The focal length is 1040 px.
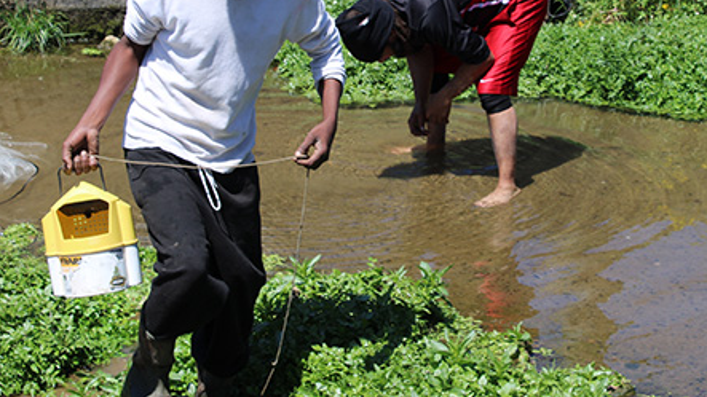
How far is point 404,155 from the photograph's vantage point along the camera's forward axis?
7.34m

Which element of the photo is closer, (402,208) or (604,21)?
(402,208)

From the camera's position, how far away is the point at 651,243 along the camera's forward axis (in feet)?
18.4

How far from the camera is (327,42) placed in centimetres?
397

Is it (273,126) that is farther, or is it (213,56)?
(273,126)

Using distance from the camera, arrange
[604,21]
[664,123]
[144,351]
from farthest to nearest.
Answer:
[604,21] → [664,123] → [144,351]

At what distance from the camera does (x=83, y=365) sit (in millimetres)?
4339

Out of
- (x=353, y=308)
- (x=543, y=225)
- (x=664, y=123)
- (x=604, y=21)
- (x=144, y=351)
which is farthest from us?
(x=604, y=21)

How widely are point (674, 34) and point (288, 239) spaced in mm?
4731

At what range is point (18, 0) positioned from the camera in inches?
424

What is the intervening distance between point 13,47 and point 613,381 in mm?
8304

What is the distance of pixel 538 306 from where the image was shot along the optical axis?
4.87 m

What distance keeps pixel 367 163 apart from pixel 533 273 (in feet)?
7.15

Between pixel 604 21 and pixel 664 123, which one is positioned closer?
pixel 664 123

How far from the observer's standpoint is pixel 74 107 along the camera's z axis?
8.56 meters

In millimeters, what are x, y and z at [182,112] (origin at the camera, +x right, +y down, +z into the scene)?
(-582, -295, 3610)

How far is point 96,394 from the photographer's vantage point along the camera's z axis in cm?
401

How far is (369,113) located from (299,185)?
6.07 feet

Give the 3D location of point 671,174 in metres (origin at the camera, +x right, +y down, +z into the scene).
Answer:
(2.08, -0.15, 6.71)

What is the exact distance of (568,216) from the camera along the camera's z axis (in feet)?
20.1

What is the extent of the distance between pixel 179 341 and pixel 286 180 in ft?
9.06

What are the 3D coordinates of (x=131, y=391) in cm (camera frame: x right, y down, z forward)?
(-73, 64, 355)

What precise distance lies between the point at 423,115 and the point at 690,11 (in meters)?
4.17
